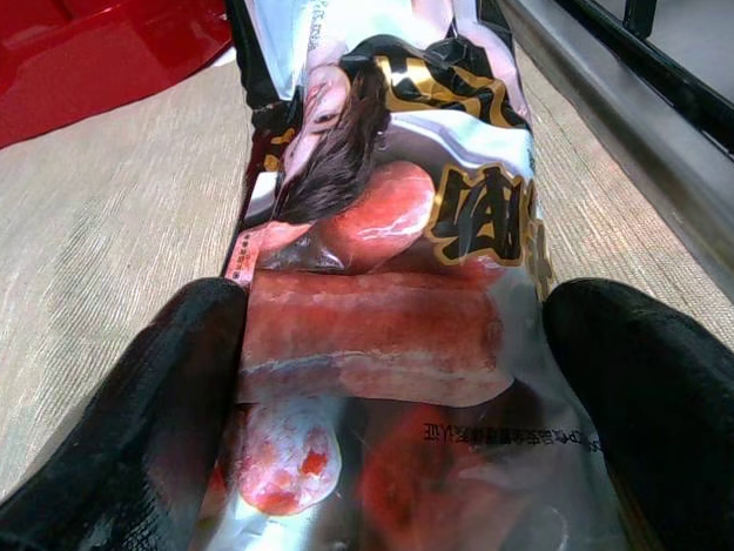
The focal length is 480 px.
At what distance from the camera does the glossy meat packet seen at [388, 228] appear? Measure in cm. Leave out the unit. 9.2
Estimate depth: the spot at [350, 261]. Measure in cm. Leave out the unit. 9.2
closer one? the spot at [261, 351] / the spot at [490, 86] spot at [261, 351]
